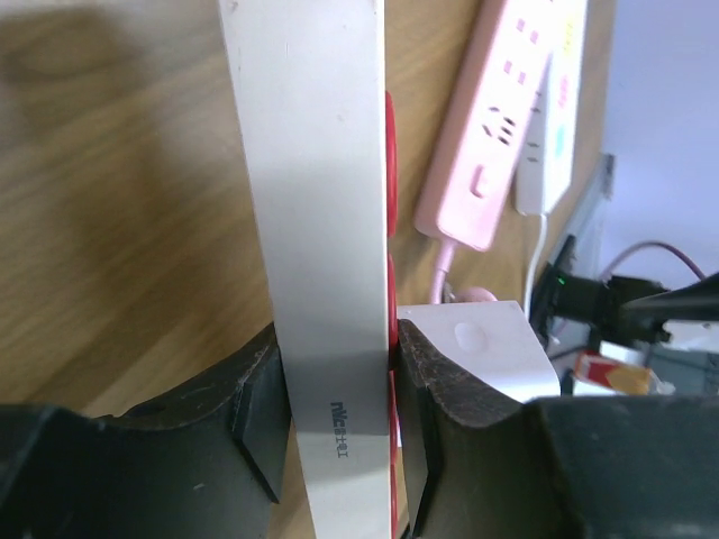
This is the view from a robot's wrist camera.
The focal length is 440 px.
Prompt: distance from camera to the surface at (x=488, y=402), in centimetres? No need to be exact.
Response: Approx. 8 cm.

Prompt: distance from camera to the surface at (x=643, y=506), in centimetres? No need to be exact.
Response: Approx. 3 cm.

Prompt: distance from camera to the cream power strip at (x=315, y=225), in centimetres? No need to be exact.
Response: Approx. 10 cm.

